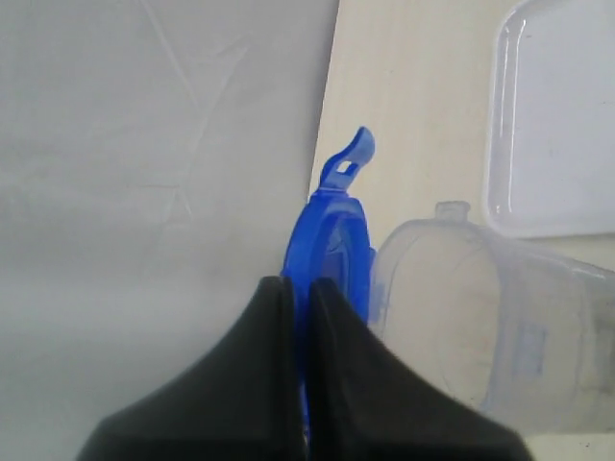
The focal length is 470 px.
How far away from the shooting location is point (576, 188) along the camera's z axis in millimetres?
312

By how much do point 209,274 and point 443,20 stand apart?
0.401m

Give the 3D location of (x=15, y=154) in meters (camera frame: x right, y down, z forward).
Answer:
(-0.327, -0.062, 0.539)

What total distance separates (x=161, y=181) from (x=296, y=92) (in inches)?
9.22

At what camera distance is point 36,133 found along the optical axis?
1.803ft

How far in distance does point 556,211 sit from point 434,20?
26.8 centimetres

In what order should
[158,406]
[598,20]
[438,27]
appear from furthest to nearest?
[438,27], [598,20], [158,406]

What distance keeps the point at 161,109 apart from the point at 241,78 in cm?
12.0

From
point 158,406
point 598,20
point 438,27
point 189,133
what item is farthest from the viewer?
point 189,133

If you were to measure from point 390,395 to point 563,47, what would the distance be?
14.03 inches

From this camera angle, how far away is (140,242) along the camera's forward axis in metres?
0.581

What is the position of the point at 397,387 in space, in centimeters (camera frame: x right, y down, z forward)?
(1.4, 2.6, 7.1)

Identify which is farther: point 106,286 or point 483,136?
point 106,286

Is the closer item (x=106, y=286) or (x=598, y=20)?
(x=598, y=20)

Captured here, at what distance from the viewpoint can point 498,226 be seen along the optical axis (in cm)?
35.8

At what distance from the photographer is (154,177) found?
1.954 ft

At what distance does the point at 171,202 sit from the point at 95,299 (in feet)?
0.471

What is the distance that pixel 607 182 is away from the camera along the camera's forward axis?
11.56 inches

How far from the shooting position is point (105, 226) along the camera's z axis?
56.7 centimetres

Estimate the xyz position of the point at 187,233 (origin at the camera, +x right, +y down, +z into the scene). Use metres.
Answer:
(-0.150, 0.032, 0.605)

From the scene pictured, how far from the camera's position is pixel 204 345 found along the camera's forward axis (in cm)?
59.7

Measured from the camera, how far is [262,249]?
2.108 feet

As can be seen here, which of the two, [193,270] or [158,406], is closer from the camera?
[158,406]
